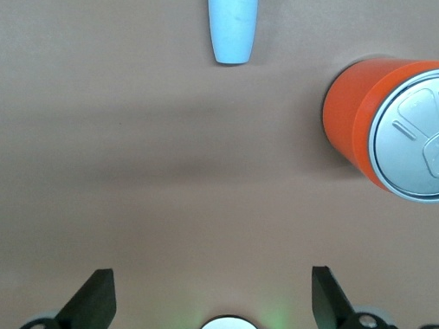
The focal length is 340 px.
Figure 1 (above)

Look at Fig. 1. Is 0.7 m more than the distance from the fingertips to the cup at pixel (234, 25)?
Yes
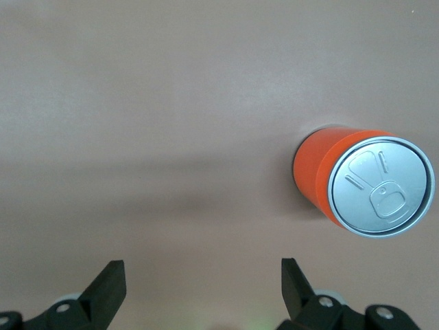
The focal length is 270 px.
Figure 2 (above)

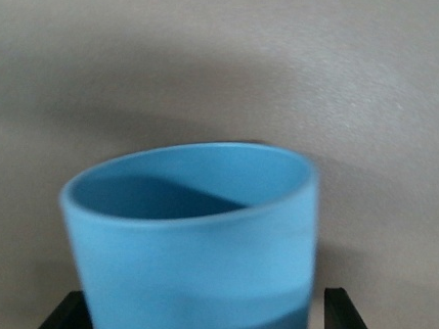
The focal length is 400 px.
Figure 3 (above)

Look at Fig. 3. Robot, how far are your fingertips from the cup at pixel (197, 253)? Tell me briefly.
Estimated at 0.071 m.
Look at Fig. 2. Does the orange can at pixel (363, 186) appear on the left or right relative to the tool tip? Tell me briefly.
Right, as far as I can tell.
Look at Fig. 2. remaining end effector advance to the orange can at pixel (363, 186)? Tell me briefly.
Close to 0.251 m.
